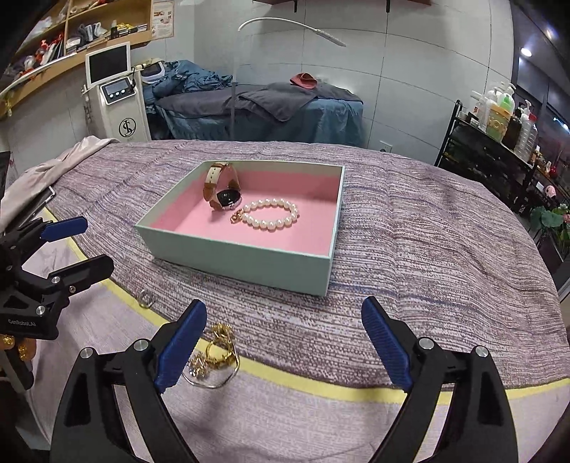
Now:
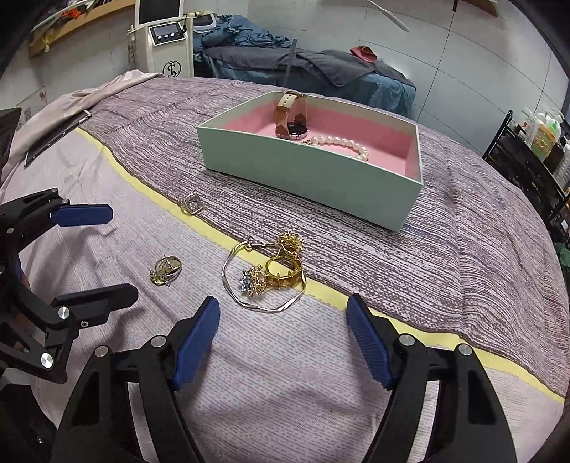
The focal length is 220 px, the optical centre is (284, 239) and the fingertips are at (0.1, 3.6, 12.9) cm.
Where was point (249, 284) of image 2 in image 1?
[193, 369]
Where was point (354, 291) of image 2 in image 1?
[280, 363]
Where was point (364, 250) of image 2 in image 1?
[290, 322]
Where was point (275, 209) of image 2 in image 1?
[211, 295]
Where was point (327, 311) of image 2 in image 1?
[258, 382]
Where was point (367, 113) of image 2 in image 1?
[295, 167]
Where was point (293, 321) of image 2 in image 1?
[231, 393]
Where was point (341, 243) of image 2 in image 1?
[267, 320]
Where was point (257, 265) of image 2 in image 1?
[197, 352]
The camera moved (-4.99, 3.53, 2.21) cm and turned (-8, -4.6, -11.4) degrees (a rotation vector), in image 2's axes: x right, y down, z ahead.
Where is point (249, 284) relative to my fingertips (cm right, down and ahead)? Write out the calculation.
Same point in image 1: (193, 369)
Lens distortion: too large to triangulate
Depth ≈ 12.6 cm
Right of the camera = (x − centre x) × depth / focal length = (249 − 284) × 12.6 / 220 = -2.0 cm
Down from the camera = (y − centre y) × depth / focal length = (284 − 239) × 12.6 / 220 = 2.6 cm
From the fingertips = (right, down, depth) − fingertips = (-2.0, 2.6, 12.6) − (0.1, 3.6, 12.9) = (-2.1, -1.0, -0.3) cm
Would the fingertips close on that exact spot? maybe
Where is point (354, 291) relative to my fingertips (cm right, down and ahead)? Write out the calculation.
Same point in image 1: (280, 363)
Lens distortion: too large to triangulate
Depth ≈ 12.9 cm
Right of the camera ≈ 4.3 cm
Down from the camera ≈ 3.2 cm
From the fingertips = (right, down, depth) − fingertips = (4.3, 3.2, 12.9) − (0.1, 3.6, 12.9) = (4.2, -0.4, 0.0) cm
Would the fingertips close on that exact spot? maybe
